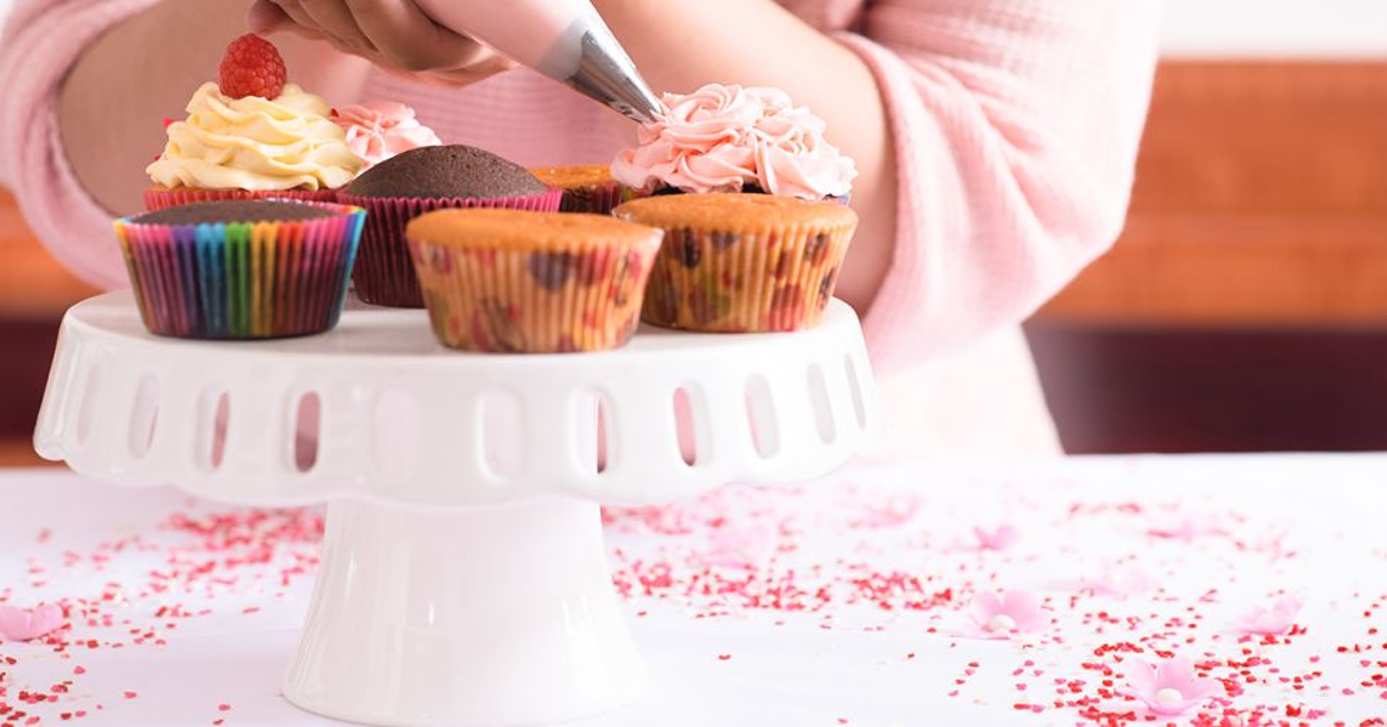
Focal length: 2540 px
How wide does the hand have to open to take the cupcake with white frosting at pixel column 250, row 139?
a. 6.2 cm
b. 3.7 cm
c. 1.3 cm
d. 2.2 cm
a.
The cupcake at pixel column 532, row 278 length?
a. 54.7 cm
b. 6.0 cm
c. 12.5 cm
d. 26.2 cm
b.
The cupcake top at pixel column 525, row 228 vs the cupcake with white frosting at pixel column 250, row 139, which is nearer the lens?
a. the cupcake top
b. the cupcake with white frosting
a.
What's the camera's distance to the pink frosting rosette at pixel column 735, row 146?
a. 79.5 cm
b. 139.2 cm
a.
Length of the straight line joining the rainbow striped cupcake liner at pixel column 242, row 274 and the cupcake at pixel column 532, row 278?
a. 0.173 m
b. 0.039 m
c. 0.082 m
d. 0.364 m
c.
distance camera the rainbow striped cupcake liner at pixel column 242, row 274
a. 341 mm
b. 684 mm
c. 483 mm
b.
